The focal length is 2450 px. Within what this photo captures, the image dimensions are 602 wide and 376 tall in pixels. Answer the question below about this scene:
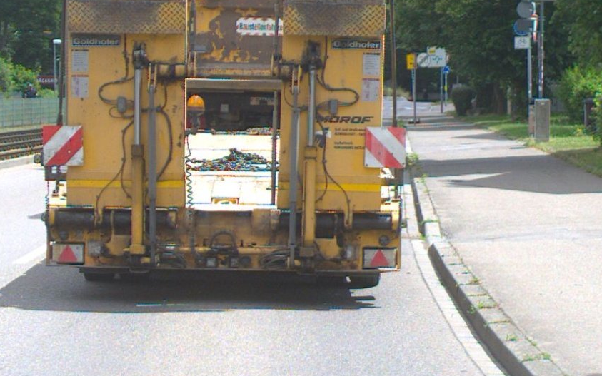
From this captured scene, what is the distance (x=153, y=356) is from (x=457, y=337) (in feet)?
7.56

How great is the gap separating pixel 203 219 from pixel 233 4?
1106 cm

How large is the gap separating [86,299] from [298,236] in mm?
1574

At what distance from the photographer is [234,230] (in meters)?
17.0

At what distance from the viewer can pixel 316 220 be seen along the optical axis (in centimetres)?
1670

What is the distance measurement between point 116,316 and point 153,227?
2.40 feet

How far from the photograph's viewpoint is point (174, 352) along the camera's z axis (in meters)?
14.0

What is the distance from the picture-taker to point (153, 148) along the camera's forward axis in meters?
16.7

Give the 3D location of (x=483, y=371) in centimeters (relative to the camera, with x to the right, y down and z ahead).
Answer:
(100, 100, 1347)

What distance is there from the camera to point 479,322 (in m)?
16.3

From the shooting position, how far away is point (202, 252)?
16933 millimetres

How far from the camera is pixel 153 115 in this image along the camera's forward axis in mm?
16653

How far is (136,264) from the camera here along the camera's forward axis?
1704 centimetres

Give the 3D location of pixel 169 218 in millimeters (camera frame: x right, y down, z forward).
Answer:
(-904, 209, 16845)

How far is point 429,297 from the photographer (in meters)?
17.8

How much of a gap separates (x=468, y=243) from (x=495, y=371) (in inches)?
337

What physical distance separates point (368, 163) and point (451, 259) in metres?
4.99

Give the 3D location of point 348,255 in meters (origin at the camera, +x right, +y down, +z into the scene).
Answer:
(0.33, 0.46, 16.83)
